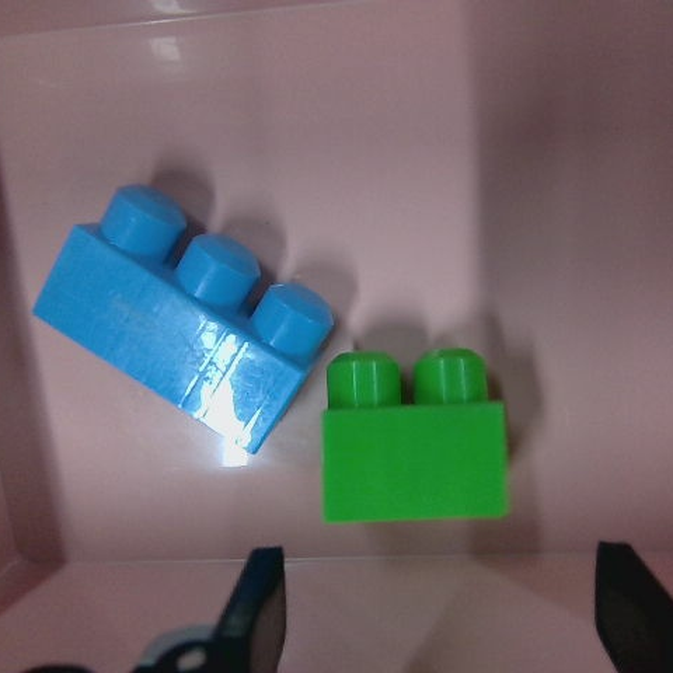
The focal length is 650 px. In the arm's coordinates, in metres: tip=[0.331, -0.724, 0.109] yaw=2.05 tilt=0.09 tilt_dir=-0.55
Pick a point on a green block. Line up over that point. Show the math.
Green block: at (425, 459)
Where the gripper would land: (439, 476)
Gap right in the picture: about -0.005 m
Gap up in the picture: about 0.006 m
Picture right, in the arm's axes = (cos(yaw), sin(yaw)) = (cos(2.05), sin(2.05)) = (-0.461, 0.887)
Picture up, in the arm's axes = (-sin(yaw), cos(yaw)) = (-0.887, -0.461)
Move = gap right * picture right + gap up * picture up = -0.005 * (-0.461, 0.887) + 0.006 * (-0.887, -0.461) = (-0.003, -0.007) m
New position = tip + move = (0.331, -0.724) + (-0.003, -0.007) = (0.328, -0.731) m
Distance to move = sqrt((-0.003)^2 + (-0.007)^2) = 0.008 m
Lined up before moving (within 0.02 m)? 0.008 < 0.02, so yes
